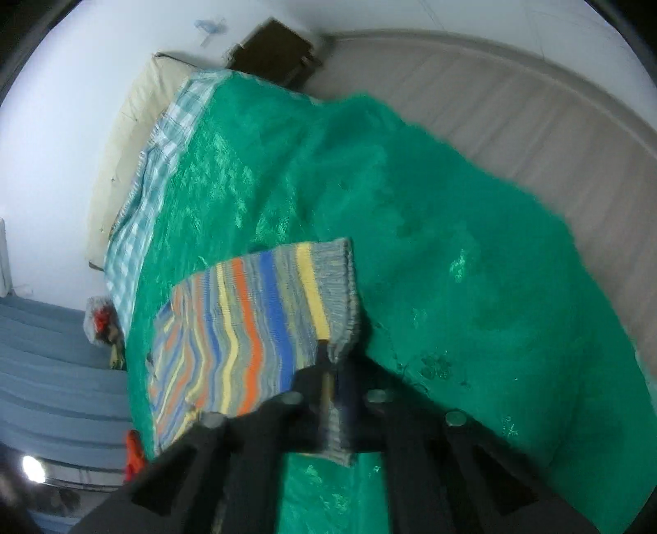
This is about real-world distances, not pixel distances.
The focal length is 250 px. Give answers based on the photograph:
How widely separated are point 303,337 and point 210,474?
0.097 meters

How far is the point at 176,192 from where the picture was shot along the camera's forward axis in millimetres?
602

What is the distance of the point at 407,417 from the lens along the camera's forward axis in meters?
0.064

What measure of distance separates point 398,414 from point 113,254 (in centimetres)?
193.3

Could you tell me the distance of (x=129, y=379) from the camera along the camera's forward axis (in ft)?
3.863

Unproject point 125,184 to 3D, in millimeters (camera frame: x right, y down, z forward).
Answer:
(-1272, -603, 1109)

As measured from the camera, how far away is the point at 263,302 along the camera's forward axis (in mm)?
160

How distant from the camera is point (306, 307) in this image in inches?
5.44

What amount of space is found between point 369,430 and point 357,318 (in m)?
0.060

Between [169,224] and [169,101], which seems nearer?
[169,224]

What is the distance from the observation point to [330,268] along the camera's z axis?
13.1 centimetres

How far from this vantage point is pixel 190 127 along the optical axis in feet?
2.748

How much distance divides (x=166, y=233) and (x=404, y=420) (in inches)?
28.09

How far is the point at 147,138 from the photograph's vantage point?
0.997m

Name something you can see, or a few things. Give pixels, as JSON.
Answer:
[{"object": "floor", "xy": [513, 115]}]

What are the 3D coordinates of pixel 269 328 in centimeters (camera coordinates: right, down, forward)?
(-3.8, 3.0, 15.6)

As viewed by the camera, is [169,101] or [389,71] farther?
[169,101]

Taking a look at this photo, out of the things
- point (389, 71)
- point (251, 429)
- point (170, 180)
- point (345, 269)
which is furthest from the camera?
point (170, 180)
